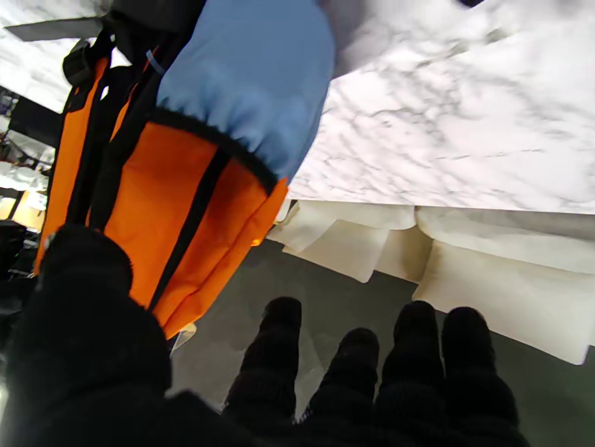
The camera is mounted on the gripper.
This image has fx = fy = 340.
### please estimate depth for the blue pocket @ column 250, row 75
About 7.5 in

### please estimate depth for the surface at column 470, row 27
About 8.0 in

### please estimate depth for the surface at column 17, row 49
About 22.0 in

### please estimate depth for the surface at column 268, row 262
About 41.5 in

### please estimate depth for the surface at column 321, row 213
About 39.2 in

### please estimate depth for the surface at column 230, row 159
About 8.6 in

